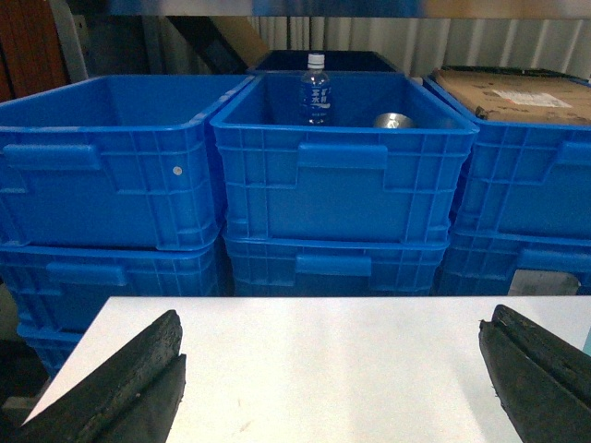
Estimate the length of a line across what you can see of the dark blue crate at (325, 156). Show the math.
Real size ≈ 29.1 cm
Endpoints: (222, 154), (465, 159)
Size in pixels = √((465 - 222)² + (159 - 154)²) = 243 px
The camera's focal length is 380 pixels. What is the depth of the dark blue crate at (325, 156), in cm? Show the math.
Distance = focal length · real size / size in pixels = 380 · 29.1 / 243 = 45.5 cm
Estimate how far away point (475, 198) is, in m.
0.510
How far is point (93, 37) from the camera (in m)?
0.822
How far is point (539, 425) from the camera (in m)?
0.084
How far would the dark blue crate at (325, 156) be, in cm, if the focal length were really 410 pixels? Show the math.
Distance = focal length · real size / size in pixels = 410 · 29.1 / 243 = 49.1 cm
